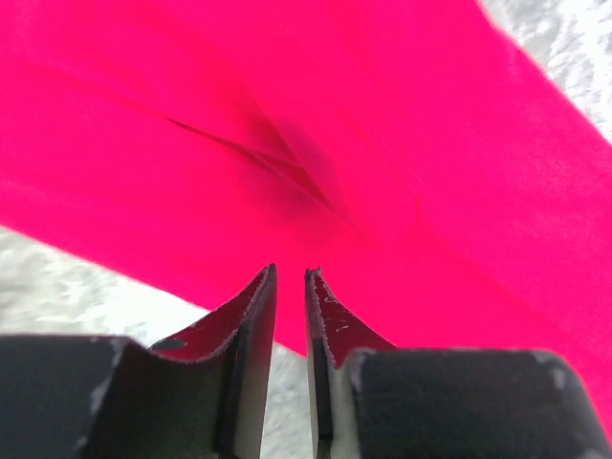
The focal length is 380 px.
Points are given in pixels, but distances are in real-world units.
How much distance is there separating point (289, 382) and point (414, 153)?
0.532 ft

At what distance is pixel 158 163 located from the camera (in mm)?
185

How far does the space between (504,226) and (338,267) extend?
4.40 inches

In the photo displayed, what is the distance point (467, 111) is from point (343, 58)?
77mm

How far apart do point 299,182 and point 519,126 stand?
13.6cm

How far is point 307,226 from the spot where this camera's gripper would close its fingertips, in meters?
0.068

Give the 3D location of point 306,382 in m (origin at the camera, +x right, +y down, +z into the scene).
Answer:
(0.001, 0.098, 0.244)

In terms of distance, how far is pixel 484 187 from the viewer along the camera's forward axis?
0.227 m

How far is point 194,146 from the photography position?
0.188 metres

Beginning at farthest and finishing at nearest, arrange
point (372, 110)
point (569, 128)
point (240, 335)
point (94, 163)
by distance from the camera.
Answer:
point (569, 128), point (372, 110), point (94, 163), point (240, 335)

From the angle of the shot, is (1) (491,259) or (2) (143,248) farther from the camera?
(1) (491,259)

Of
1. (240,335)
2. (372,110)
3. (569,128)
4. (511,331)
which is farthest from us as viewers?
(511,331)

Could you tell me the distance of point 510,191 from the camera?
0.760 ft

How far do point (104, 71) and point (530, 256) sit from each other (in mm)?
272

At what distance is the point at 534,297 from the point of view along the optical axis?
26.3 cm

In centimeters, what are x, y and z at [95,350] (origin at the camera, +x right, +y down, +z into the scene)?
(-1.9, 1.1, 3.3)

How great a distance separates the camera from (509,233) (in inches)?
9.48

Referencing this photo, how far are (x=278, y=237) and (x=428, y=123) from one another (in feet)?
0.344

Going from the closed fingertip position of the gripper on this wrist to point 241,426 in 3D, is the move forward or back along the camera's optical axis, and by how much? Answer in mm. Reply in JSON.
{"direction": "back", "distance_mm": 76}

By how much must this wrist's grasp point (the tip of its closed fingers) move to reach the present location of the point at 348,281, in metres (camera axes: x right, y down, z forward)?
(0.032, 0.012, 0.078)

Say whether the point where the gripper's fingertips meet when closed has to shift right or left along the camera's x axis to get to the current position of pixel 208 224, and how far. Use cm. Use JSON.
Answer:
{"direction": "left", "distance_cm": 4.5}

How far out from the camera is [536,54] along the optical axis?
0.694ft

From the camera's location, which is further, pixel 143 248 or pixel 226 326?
pixel 143 248

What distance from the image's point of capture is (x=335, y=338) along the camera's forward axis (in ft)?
0.262

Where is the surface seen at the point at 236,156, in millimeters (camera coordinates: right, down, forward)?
(-35, -39, 194)

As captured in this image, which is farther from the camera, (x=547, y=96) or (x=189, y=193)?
(x=547, y=96)

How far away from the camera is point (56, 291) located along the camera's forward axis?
0.632 ft
